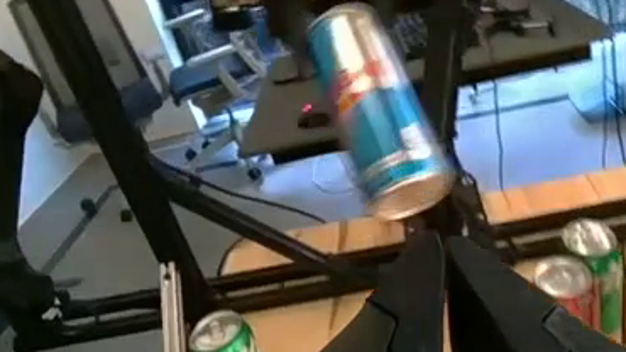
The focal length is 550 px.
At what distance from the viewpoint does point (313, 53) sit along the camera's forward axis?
38.0 cm

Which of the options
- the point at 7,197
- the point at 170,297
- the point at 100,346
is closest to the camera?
the point at 170,297

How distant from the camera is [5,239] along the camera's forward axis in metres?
0.829

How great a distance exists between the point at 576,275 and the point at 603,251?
0.142 ft

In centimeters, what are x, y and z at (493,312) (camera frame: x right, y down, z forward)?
(2.4, 1.8, 7.0)

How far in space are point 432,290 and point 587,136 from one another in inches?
107.19

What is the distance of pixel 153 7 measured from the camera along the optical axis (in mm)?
3539

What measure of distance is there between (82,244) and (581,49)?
8.905 ft

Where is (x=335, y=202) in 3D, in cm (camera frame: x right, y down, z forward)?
(11.9, 12.2, 262.0)

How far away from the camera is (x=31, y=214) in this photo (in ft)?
11.424

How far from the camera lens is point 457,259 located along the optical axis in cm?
8.9

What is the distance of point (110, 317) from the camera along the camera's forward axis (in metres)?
0.882

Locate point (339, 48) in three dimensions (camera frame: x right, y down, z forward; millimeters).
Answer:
(18, -83, 358)

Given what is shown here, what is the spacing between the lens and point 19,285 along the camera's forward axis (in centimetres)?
82.7

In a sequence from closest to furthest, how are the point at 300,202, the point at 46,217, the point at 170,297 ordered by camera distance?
the point at 170,297, the point at 300,202, the point at 46,217

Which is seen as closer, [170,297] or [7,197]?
[170,297]

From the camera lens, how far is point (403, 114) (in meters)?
0.328

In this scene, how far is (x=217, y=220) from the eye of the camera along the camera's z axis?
732 millimetres

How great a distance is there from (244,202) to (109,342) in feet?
3.177

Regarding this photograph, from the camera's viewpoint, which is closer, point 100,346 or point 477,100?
point 100,346

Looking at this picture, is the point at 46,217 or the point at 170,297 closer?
the point at 170,297

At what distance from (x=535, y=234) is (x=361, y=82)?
51.8cm

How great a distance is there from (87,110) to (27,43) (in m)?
2.797
